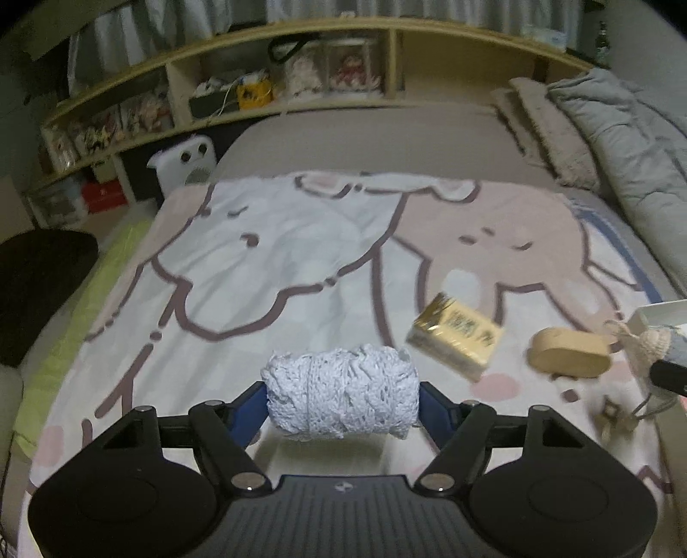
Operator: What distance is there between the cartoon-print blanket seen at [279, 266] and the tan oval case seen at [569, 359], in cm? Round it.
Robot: About 31 cm.
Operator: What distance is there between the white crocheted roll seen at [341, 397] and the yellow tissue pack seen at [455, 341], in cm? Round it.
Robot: About 15 cm.
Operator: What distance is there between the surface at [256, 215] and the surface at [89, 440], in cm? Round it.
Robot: About 35 cm.
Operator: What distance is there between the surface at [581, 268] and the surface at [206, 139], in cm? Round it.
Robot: About 102 cm.
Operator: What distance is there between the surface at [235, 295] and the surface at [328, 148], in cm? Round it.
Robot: About 45 cm.
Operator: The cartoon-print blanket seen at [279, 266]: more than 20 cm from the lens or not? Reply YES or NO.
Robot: YES.
